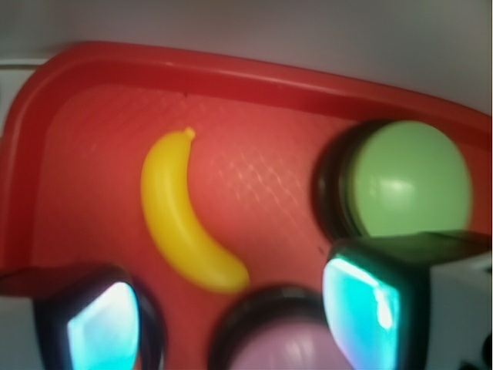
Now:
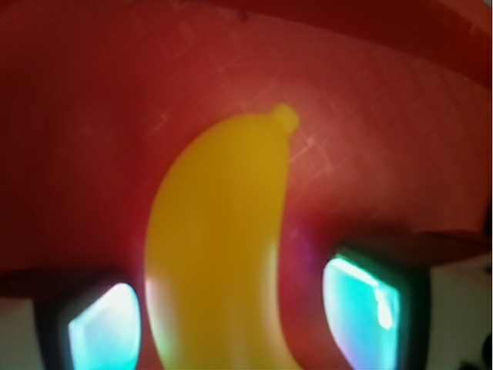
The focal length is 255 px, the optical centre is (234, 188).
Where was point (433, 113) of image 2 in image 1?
[275, 126]
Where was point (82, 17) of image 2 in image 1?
[123, 95]
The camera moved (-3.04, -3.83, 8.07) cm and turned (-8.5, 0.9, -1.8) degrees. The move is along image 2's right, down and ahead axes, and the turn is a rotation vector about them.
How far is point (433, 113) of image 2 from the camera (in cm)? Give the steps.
In image 1: (275, 126)
Lens distortion: too large to triangulate
Estimated depth ≈ 6.5 cm
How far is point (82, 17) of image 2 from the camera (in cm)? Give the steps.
In image 1: (123, 95)
Lens distortion: too large to triangulate
Estimated depth ≈ 5.3 cm
